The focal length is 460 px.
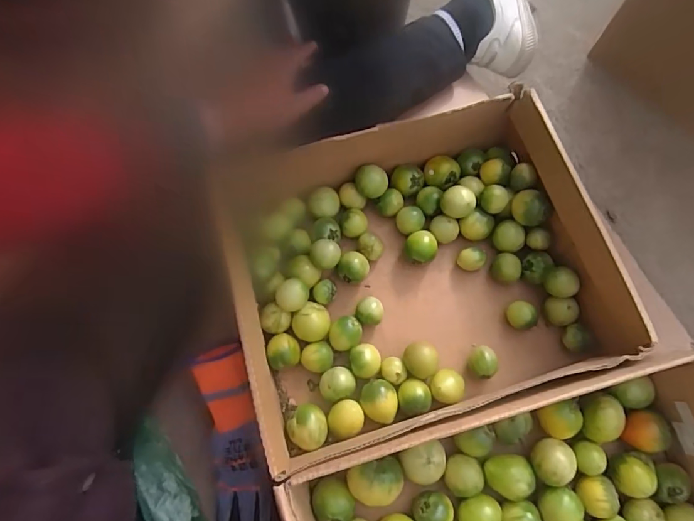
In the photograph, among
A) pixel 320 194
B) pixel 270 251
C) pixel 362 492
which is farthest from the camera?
pixel 320 194

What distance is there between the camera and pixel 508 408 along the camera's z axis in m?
0.356

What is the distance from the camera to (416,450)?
0.415 m

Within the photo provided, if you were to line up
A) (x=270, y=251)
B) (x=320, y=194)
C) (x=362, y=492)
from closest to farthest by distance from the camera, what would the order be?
(x=362, y=492) → (x=270, y=251) → (x=320, y=194)

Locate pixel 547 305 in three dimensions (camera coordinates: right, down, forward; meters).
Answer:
(0.210, 0.047, 0.486)

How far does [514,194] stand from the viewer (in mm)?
494

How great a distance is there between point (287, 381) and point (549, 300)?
0.935ft

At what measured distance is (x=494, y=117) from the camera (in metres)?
0.475

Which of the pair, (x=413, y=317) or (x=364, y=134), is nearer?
(x=364, y=134)

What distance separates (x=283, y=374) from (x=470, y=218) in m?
0.256

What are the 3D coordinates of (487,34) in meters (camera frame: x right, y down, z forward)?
(0.175, -0.280, 0.577)

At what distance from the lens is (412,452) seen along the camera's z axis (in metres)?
0.415

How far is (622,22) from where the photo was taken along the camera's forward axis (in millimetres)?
648

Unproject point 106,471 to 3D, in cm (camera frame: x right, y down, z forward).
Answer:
(-18.4, 16.2, 35.7)

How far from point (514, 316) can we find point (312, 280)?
0.213 meters

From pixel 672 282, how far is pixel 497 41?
1.273ft

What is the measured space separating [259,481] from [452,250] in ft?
1.016

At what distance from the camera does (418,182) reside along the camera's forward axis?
1.673 feet

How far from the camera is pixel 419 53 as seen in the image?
0.555m

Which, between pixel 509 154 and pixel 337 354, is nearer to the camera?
pixel 337 354

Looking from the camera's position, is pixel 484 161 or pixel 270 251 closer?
pixel 270 251

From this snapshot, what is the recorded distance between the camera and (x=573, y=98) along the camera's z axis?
2.218 feet

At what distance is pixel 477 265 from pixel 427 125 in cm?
15.8
